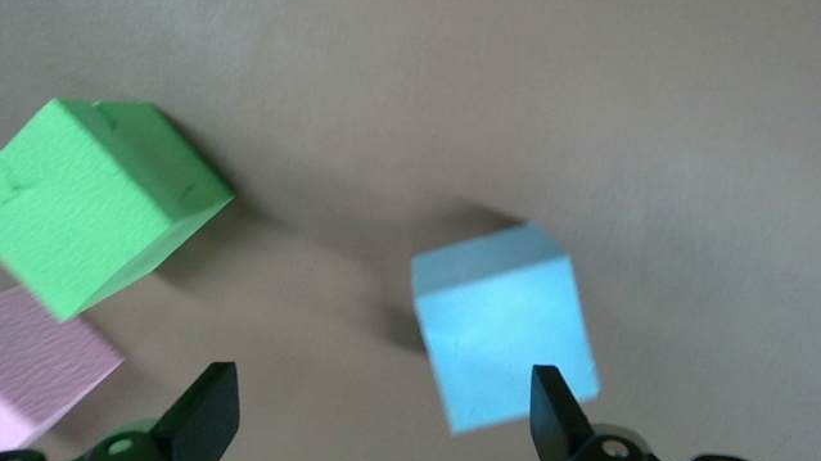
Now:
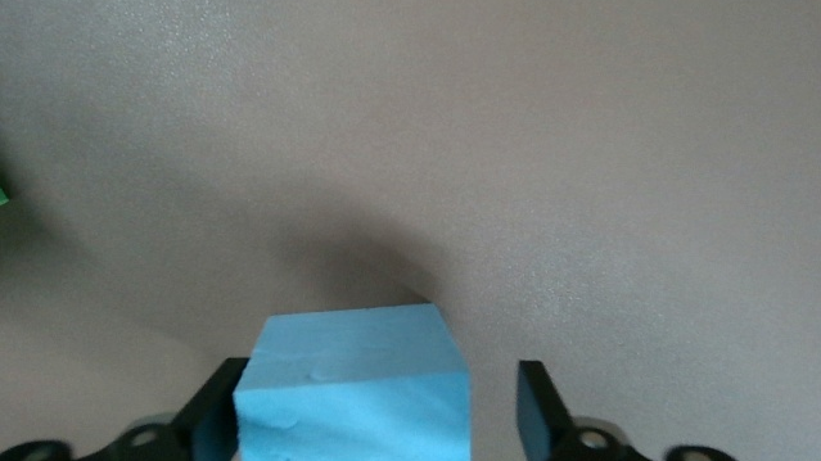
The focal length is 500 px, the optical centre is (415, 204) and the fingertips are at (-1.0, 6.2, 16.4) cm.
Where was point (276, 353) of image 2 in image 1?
[430, 275]
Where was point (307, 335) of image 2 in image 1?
[445, 262]
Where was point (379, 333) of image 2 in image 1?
[496, 251]
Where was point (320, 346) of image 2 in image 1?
[457, 266]
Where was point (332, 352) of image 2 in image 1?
[467, 268]
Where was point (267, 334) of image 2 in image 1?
[416, 266]
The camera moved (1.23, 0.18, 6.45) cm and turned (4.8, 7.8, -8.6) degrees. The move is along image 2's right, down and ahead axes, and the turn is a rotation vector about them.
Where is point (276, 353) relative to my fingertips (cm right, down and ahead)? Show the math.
Same point in image 1: (430, 275)
Lens distortion: small
Without the rotation = (430, 275) rotated by (-4.8, -7.8, 8.6) degrees = (347, 315)
Shift in x = 347 - 276 = 71 px
Pixels from centre = 347 - 415 = -68 px
Depth = (focal length * move right - pixels from centre * move ahead) / shift = (500 * 1.23 - (-68) * 6.45) / 71 = (615 - (-438.6)) / 71 = 1053.6 / 71 = 14.8 cm
Right of the camera = (x - centre x) * depth / focal length = (276 - 415) * 14.8 / 500 = -4.1 cm
Down from the camera = (y - centre y) * depth / focal length = (353 - 204) * 14.8 / 500 = 4.4 cm
Offset = (right, down, depth) - fingertips = (-4.1, 4.4, 14.8) - (-1.0, 6.2, 16.4) = (-3.1, -1.8, -1.6) cm
Between the fingers? no
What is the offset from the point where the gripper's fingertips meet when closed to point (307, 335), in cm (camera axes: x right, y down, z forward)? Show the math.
Same point in image 1: (445, 262)
Lens distortion: small
Without the rotation = (445, 262) rotated by (-4.8, -7.8, 8.6) degrees = (365, 304)
Shift in x = 365 - 307 = 58 px
Pixels from centre = 365 - 415 = -50 px
Depth = (focal length * move right - pixels from centre * move ahead) / shift = (500 * 1.23 - (-50) * 6.45) / 58 = (615 - (-322.5)) / 58 = 937.5 / 58 = 16.2 cm
Right of the camera = (x - centre x) * depth / focal length = (307 - 415) * 16.2 / 500 = -3.5 cm
Down from the camera = (y - centre y) * depth / focal length = (335 - 204) * 16.2 / 500 = 4.2 cm
Offset = (right, down, depth) - fingertips = (-3.5, 4.2, 16.2) - (-1.0, 6.2, 16.4) = (-2.5, -2.0, -0.2) cm
Between the fingers? no
